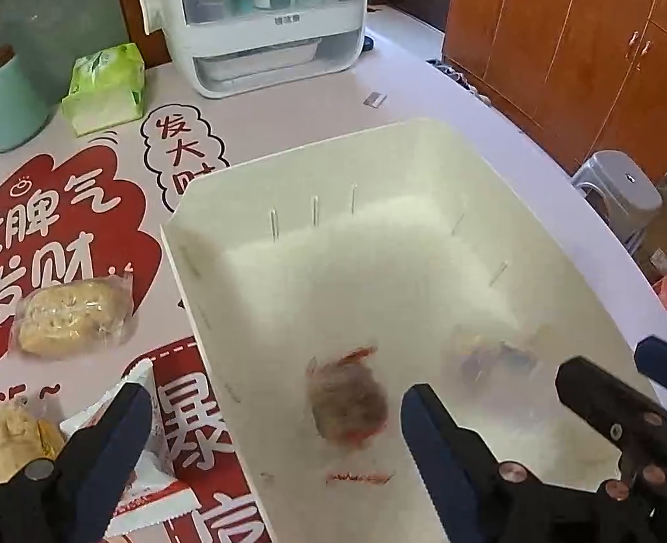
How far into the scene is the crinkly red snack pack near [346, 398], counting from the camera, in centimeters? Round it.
26 centimeters
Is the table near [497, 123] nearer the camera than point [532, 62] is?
Yes
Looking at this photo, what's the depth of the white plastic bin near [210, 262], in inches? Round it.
12 inches
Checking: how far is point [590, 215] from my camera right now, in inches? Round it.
16 inches
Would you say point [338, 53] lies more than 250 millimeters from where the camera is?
Yes
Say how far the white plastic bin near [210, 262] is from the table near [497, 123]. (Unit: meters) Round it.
0.41 meters
